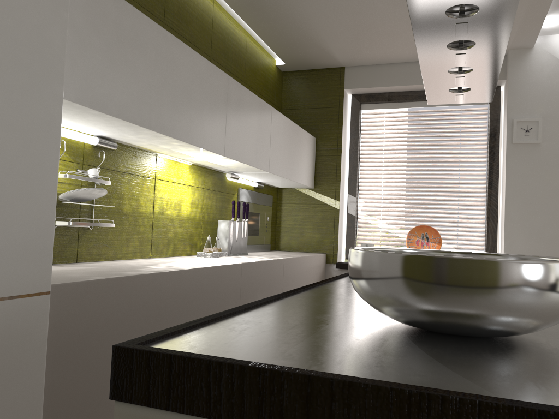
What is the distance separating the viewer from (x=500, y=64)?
6.57ft

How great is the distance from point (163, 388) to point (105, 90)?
142 centimetres

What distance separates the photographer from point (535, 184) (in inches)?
136

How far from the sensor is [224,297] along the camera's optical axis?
228 cm

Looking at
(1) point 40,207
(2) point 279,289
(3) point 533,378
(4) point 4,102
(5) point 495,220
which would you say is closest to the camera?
(3) point 533,378

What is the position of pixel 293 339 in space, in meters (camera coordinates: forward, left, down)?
(0.56, -0.02, 0.15)

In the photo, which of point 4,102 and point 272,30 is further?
point 272,30

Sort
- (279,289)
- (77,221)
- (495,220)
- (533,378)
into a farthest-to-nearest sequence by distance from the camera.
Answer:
1. (495,220)
2. (279,289)
3. (77,221)
4. (533,378)

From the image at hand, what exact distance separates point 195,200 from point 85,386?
1.59m

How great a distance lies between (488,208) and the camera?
380 centimetres

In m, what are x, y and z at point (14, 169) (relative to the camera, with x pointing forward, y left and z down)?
(1.17, 0.64, -0.10)

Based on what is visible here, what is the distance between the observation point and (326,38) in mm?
3509

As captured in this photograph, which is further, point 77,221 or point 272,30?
point 272,30

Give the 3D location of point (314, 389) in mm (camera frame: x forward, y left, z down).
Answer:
(409, -30, 152)

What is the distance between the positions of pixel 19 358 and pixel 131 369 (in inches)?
35.9

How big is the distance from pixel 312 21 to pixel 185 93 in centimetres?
146

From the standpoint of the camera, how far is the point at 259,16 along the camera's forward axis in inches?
126

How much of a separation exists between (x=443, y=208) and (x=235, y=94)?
2148 mm

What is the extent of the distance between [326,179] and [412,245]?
1625 mm

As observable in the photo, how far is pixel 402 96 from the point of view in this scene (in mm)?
4080

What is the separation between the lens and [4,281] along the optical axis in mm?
1157

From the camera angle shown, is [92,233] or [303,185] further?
[303,185]

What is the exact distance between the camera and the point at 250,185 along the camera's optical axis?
3.64 meters
